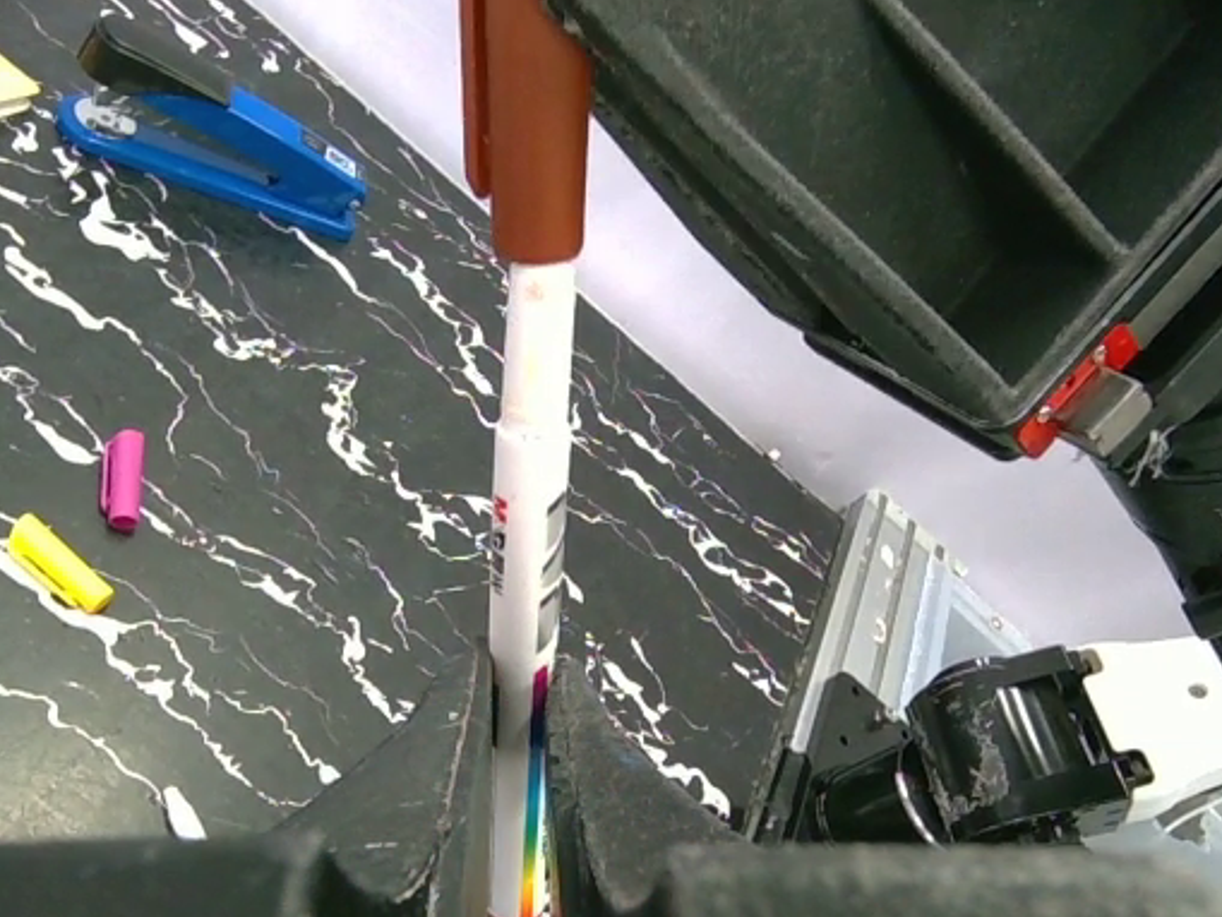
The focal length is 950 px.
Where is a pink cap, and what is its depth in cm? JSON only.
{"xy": [123, 454], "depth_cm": 37.0}
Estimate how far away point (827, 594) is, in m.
0.597
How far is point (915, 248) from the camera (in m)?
0.119
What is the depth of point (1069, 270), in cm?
12.0
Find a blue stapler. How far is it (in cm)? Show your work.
Pixel: (272, 166)
Opposite edges: (198, 190), (235, 87)
Span in the image = sqrt((235 - 198)**2 + (190 - 87)**2) = 109 px
Real span ~ 5.4 cm
Depth = focal length * real span / span in the image = 950 * 5.4 / 109 = 47.1 cm
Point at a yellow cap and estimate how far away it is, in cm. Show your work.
Pixel: (37, 546)
Opposite edges: (15, 528), (103, 610)
Span in the image = sqrt((103 - 15)**2 + (610 - 528)**2) = 120 px
Real span ~ 4.2 cm
Depth = focal length * real span / span in the image = 950 * 4.2 / 120 = 33.2 cm
